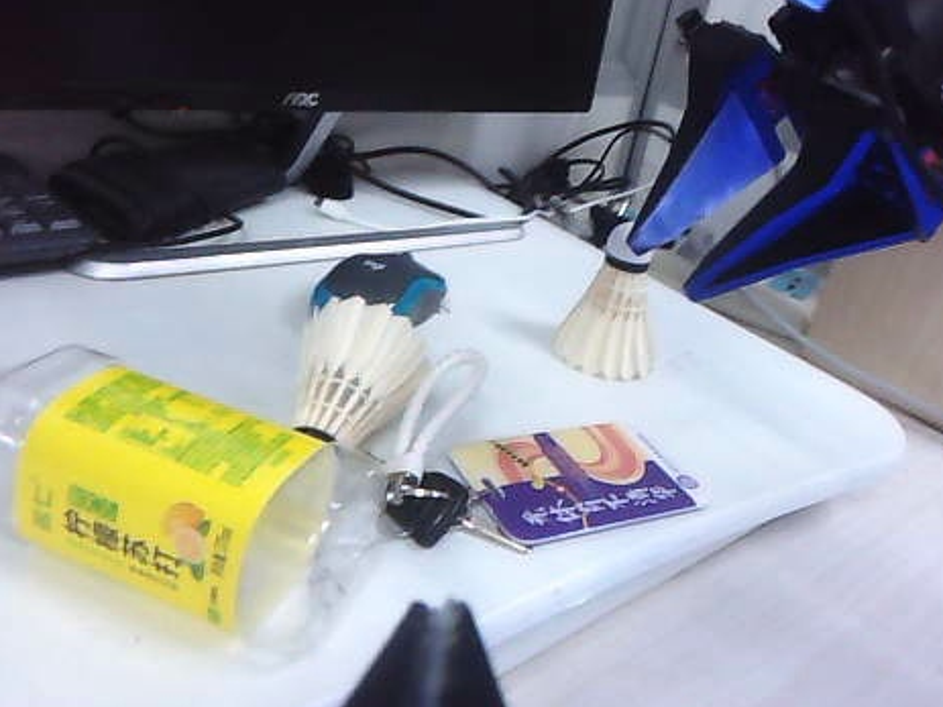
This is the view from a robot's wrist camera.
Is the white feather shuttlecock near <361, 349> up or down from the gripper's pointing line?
Move down.
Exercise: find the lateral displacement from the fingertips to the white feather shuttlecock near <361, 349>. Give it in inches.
Around 2.6 in to the left.
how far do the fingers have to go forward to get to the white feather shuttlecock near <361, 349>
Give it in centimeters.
25.9 cm forward.
